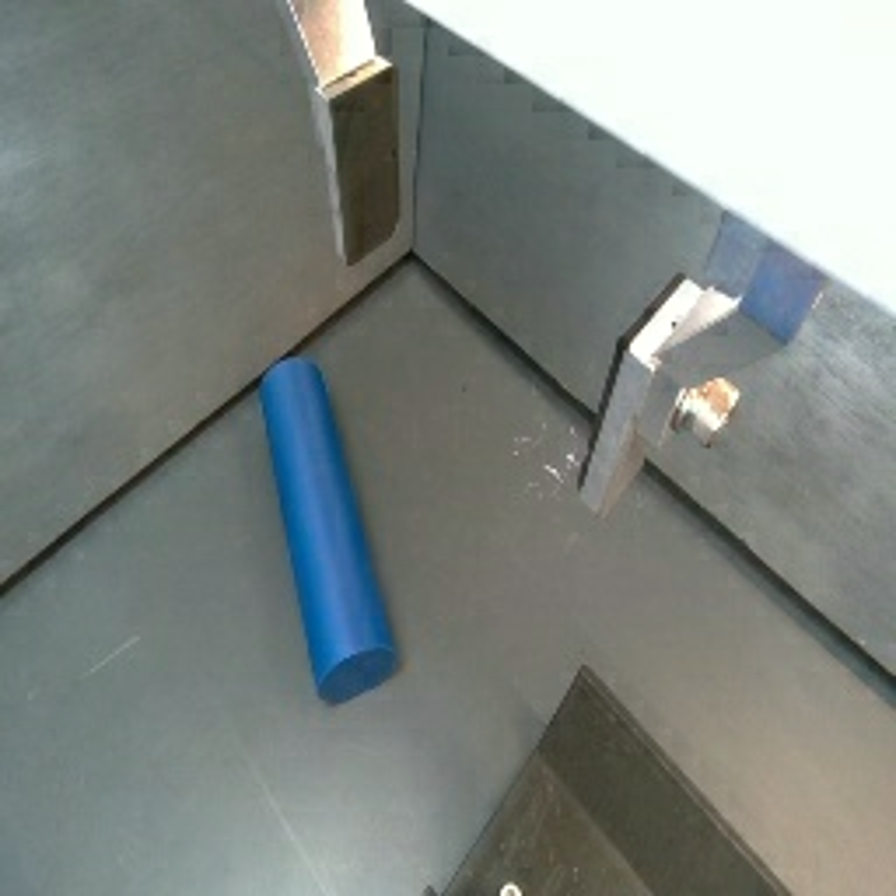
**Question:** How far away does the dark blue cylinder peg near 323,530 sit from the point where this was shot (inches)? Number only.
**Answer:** 11.0

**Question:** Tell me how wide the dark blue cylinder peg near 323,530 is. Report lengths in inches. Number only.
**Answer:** 1.4

